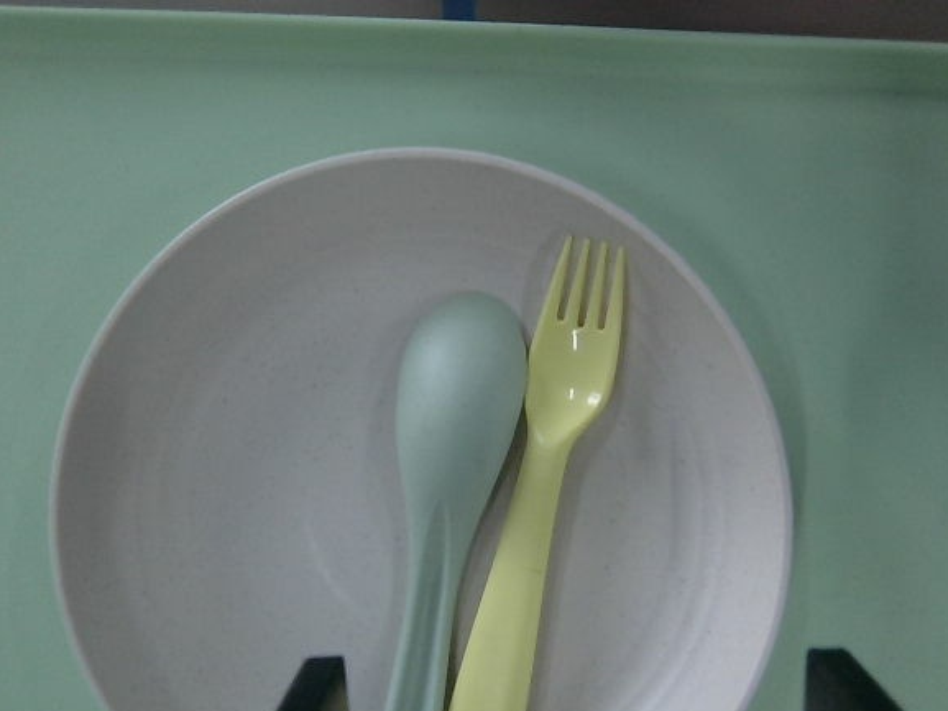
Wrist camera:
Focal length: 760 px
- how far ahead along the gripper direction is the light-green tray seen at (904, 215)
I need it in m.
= 0.078
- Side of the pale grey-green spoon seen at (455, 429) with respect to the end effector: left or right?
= left
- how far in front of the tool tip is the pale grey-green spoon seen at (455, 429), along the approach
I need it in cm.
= 5.6
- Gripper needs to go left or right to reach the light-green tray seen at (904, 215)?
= right
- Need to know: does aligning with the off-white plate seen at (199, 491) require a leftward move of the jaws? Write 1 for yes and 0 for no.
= 1
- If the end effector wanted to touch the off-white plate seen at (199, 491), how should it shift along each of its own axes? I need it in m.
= left by 0.108, up by 0.022, forward by 0.071
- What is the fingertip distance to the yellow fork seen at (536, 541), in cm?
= 5.8
